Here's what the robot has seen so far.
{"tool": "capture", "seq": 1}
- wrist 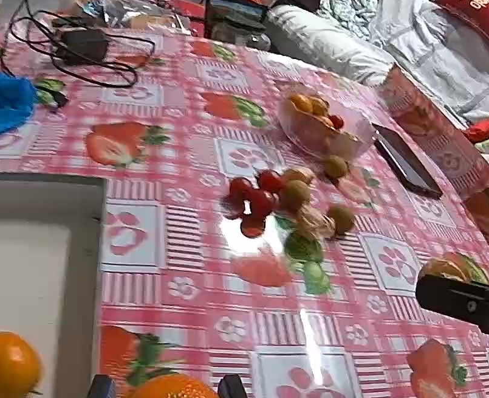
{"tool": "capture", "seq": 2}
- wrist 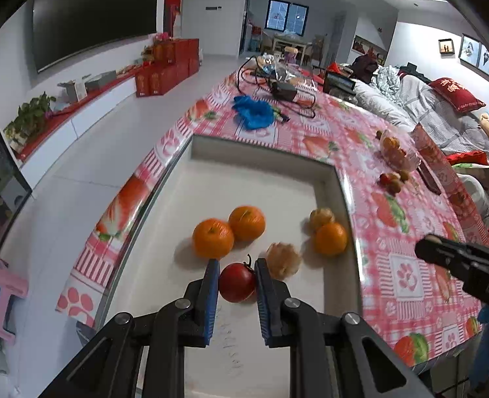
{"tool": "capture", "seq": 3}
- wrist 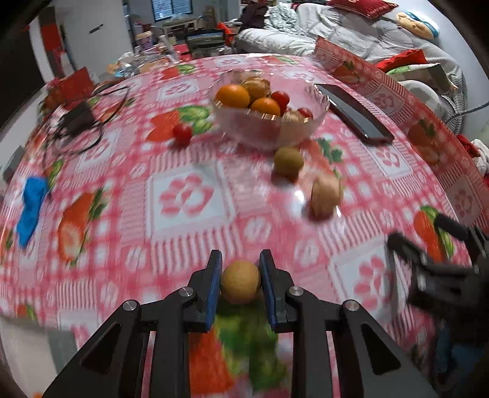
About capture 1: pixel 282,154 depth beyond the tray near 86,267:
0.19 metres
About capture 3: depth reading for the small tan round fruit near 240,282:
0.09 metres
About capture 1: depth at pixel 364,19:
2.41 metres
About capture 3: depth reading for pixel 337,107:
0.22 metres
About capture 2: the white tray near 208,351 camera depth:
0.13 metres
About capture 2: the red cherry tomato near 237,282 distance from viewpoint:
0.10 metres
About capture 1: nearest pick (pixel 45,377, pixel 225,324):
Pixel 45,377
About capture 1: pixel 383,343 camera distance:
0.25 metres
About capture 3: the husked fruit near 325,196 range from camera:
0.13 metres
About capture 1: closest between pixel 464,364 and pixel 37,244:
Pixel 37,244
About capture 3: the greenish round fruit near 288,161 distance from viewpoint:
0.15 metres
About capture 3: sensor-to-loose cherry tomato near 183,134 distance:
0.18 metres
